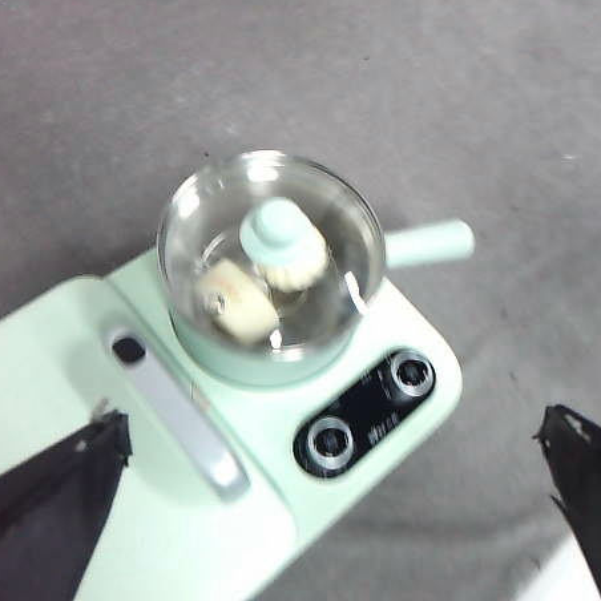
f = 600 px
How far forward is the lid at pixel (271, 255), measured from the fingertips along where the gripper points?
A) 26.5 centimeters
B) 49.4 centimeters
A) 26.5 centimeters
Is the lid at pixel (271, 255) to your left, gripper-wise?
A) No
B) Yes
B) Yes
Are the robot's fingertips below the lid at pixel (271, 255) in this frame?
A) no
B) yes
B) yes
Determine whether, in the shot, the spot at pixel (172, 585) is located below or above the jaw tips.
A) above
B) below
B) below
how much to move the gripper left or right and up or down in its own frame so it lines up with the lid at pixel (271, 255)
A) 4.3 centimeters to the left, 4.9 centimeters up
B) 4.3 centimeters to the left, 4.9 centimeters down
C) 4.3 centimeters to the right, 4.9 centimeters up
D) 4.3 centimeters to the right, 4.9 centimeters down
B) 4.3 centimeters to the left, 4.9 centimeters down
